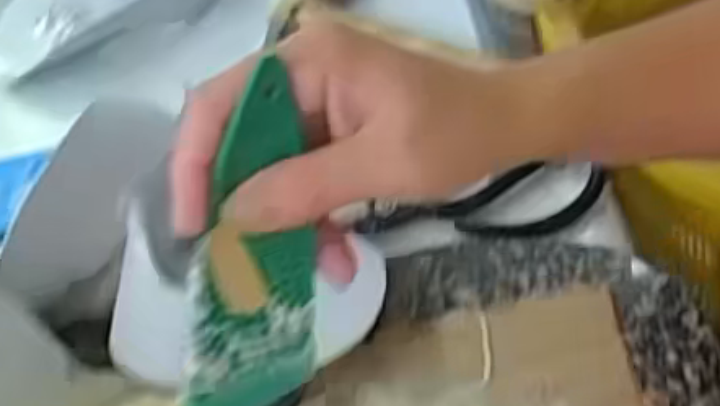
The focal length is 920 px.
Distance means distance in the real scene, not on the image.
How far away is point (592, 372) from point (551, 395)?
21 mm

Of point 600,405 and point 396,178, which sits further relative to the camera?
point 600,405

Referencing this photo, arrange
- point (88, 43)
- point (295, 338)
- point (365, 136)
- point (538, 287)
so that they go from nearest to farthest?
point (365, 136)
point (295, 338)
point (538, 287)
point (88, 43)

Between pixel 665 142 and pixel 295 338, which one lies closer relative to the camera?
pixel 295 338

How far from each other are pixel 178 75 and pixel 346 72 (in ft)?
1.280

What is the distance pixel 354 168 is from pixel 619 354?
0.611 feet

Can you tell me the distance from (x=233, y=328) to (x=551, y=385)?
0.161 metres

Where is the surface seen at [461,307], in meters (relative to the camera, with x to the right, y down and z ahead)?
(0.048, 0.049, 0.431)

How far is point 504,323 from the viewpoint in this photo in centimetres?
41.7

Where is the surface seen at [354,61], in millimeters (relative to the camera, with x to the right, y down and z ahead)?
(-2, -42, 272)

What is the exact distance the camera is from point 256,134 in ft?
0.886

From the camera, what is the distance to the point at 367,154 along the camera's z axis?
0.889 feet

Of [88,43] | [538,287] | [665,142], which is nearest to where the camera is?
[665,142]

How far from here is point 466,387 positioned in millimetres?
397

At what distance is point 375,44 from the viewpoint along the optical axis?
0.276 m

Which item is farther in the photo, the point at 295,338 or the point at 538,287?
the point at 538,287

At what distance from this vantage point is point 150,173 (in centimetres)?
48.7

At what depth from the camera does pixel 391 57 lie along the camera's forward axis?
27.6cm

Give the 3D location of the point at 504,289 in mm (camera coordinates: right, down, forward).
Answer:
(69, 41, 434)

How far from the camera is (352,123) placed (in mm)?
275

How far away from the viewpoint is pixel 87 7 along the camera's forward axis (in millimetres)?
637

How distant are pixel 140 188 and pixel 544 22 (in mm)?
262

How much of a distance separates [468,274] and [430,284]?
0.019m
